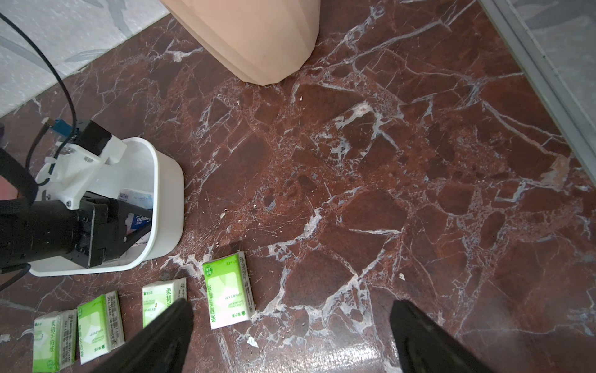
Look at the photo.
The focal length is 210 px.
checking depth order, the spot at (105, 343) or the spot at (460, 140) nearer the camera?
The spot at (460, 140) is nearer.
Which is closer: the spot at (333, 89), the spot at (191, 311)?
The closer one is the spot at (191, 311).
Let me know the depth of the spot at (338, 254). I need it in cm.
About 25.9cm.
Length of the straight line joining the spot at (134, 240) and the spot at (105, 343)? I need it in cm.
About 15.0cm.
The spot at (167, 275) — depth? I need it in cm.
The camera is 31.6cm from the spot at (167, 275).
